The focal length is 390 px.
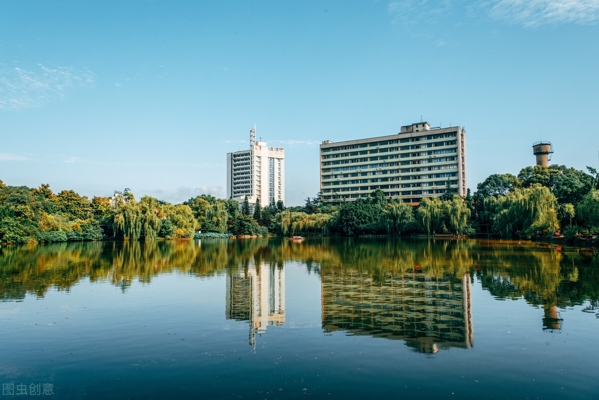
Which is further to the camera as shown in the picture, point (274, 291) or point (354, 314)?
point (274, 291)

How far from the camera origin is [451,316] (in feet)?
32.6

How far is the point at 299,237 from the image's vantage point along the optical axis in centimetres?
6562

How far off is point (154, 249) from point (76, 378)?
32.2m

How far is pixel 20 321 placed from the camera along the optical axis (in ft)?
31.1

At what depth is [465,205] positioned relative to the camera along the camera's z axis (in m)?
58.2

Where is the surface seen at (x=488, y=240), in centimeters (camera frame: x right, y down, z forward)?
(2278, 493, 4725)

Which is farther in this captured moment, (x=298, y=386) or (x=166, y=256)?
(x=166, y=256)

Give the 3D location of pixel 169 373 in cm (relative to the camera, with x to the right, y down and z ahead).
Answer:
(-212, 283, 640)

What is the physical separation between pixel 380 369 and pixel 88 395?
444cm

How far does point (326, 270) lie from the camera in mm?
19594

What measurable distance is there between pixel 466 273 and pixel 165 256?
2071 centimetres

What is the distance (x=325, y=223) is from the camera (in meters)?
77.8

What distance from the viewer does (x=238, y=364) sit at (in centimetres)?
673

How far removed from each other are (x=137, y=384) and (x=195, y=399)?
1140 mm

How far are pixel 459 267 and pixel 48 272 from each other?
2022cm

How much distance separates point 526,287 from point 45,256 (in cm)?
2905

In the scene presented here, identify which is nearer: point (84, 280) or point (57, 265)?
point (84, 280)

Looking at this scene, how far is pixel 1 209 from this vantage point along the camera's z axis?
42.3m

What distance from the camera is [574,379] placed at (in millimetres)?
6074

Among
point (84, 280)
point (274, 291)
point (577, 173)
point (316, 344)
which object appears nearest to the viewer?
point (316, 344)

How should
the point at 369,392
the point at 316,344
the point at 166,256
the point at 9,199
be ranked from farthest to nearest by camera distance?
1. the point at 9,199
2. the point at 166,256
3. the point at 316,344
4. the point at 369,392

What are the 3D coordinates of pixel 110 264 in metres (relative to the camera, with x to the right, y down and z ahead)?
(-10.92, 3.74, 22.59)
